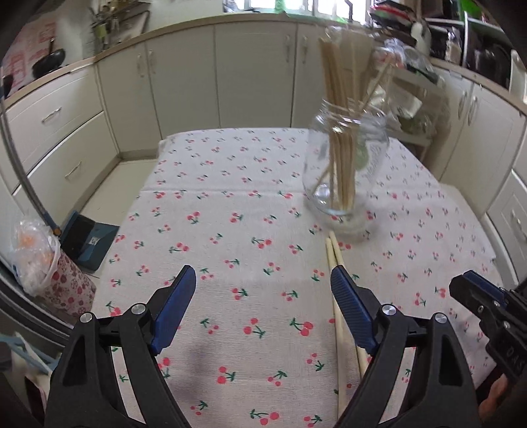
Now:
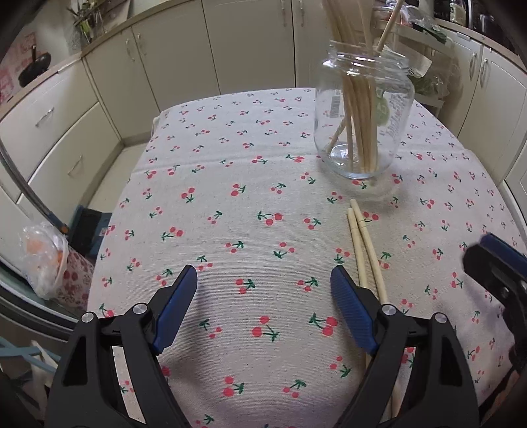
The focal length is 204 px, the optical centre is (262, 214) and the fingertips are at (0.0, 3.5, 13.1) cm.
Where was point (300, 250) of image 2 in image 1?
[284, 269]
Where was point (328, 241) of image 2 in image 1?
[308, 263]
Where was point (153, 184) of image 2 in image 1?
[162, 204]
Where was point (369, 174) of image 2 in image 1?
[346, 211]
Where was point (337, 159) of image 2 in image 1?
[320, 198]
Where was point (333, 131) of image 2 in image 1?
[319, 174]
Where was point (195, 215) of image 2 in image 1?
[200, 235]
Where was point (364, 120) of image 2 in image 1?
[345, 167]
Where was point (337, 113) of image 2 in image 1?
[324, 156]
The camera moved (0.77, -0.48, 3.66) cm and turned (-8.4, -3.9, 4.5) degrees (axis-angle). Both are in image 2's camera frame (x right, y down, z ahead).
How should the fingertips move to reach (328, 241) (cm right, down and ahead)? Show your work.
In image 1: (308, 263)
Lens distortion: too large to triangulate
Estimated depth ≈ 14.0 cm
Right of the camera ≈ 4.8 cm
Down from the camera ≈ 1.9 cm
From the fingertips = (right, down, depth) − fingertips = (4.8, 1.9, 14.0) − (0.0, 3.5, 13.1) = (4.8, -1.6, 0.9) cm
Between the fingers? maybe
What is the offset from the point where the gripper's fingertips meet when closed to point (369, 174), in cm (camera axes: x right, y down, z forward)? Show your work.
In image 1: (346, 211)
Lens distortion: too large to triangulate
Estimated depth ≈ 16.6 cm
Right of the camera ≈ 9.8 cm
Down from the camera ≈ -3.6 cm
From the fingertips = (right, down, depth) − fingertips = (9.8, -3.6, 16.6) − (0.0, 3.5, 13.1) = (9.8, -7.1, 3.5) cm
Between the fingers? no
